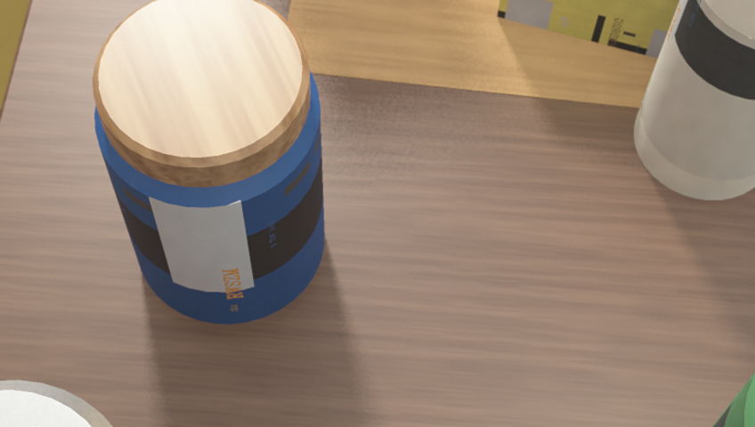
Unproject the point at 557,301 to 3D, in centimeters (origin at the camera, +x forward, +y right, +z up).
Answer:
(44.0, 6.4, -3.1)

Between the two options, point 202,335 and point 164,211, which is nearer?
point 164,211

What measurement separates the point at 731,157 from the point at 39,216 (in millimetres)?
249

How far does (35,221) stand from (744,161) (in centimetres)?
25.6

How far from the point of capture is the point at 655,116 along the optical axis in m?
0.44

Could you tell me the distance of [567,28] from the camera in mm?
490

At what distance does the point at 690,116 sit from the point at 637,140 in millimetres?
45

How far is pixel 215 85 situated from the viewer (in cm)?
34.9

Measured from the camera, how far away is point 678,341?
0.43 meters

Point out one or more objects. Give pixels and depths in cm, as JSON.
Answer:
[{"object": "jar", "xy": [214, 154], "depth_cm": 33.8}]

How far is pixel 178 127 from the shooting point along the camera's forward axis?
1.123 ft

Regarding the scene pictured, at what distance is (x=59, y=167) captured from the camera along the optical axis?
462mm

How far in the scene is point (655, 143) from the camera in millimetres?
451

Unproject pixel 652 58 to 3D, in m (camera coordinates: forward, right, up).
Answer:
(0.491, 0.109, 0.062)

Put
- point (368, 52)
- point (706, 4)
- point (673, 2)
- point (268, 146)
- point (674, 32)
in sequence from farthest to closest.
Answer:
point (368, 52) > point (673, 2) > point (674, 32) > point (706, 4) > point (268, 146)

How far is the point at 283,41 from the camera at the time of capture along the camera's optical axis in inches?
14.05

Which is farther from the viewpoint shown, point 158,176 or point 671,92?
point 671,92
